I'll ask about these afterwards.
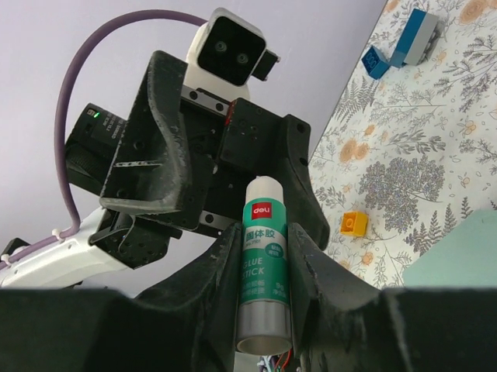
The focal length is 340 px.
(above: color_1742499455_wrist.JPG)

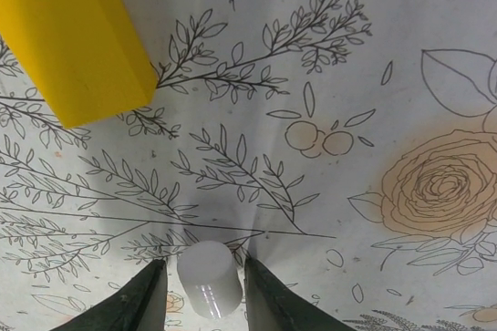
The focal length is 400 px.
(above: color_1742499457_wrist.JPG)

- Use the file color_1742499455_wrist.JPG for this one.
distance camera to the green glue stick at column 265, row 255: 12.6 cm
